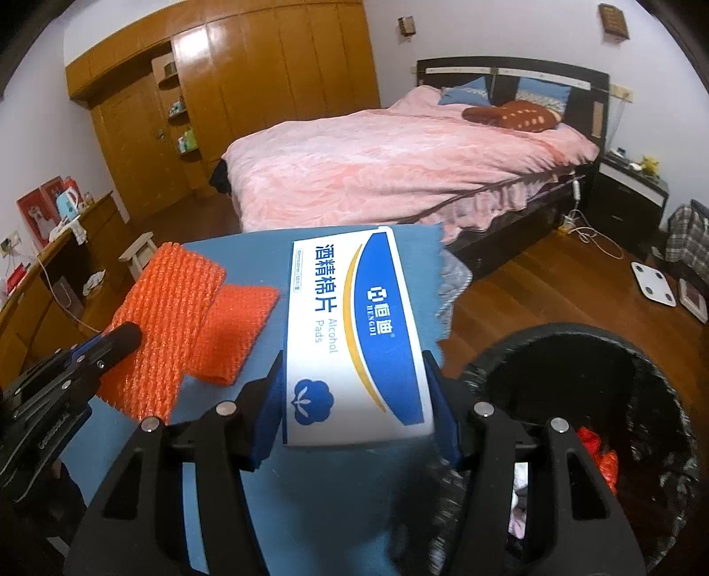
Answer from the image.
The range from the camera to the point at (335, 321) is 11.0 centimeters.
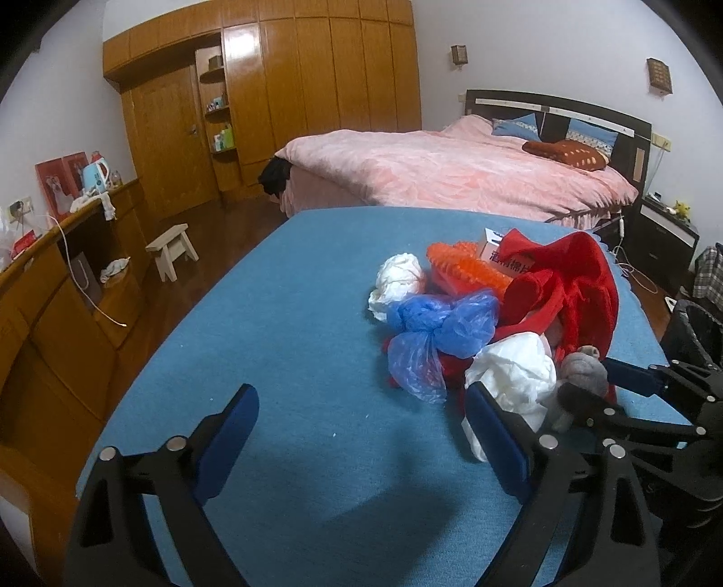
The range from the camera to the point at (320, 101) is 234.1 centimeters.
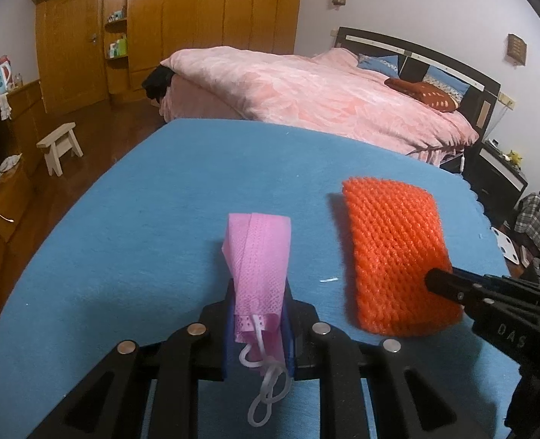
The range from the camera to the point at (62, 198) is 89.7 centimeters.
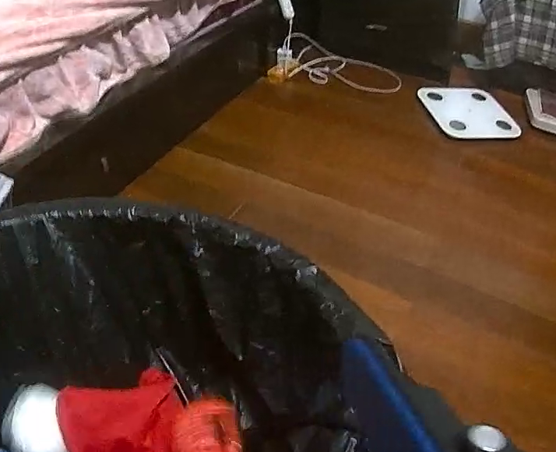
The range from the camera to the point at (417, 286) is 92.8 centimeters.
